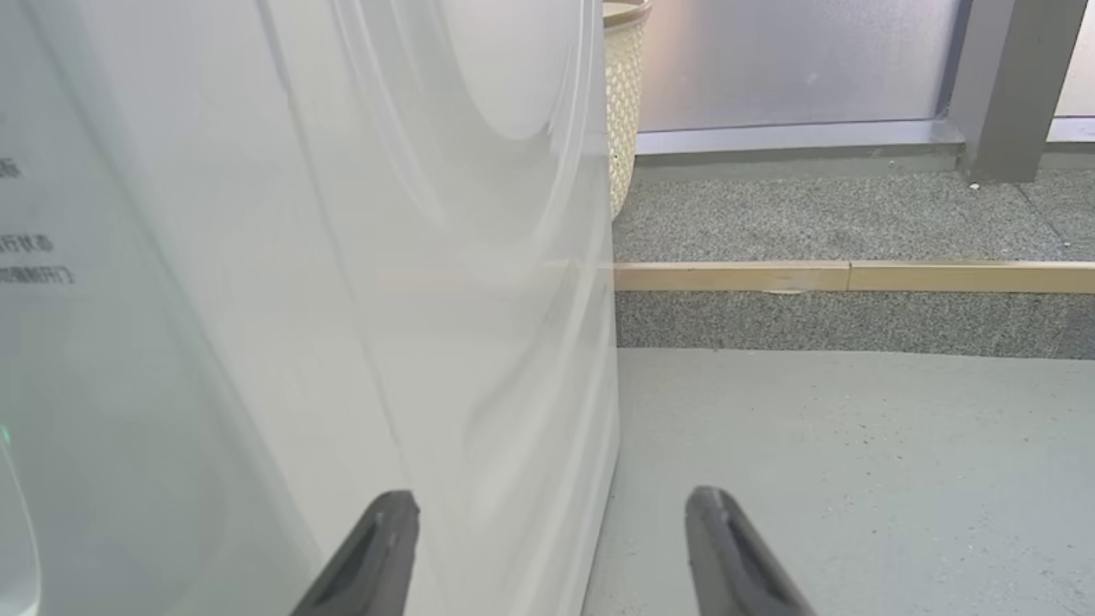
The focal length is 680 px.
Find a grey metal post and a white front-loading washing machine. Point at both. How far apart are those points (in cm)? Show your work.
Grey metal post: pixel (995, 116), depth ≈ 82.7 cm
White front-loading washing machine: pixel (138, 271), depth ≈ 12.5 cm
Gap in the image plane ≈ 71.4 cm
Depth gap = 82.7 - 12.5 = 70.2 cm
Total distance = sqrt(gap in the image plane^2 + depth gap^2) = sqrt(71.4^2 + 70.2^2) = 100.1 cm
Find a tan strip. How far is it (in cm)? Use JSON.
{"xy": [805, 276], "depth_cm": 77.8}
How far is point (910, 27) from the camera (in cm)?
89.4
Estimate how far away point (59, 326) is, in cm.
13.7
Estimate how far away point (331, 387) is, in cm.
17.7
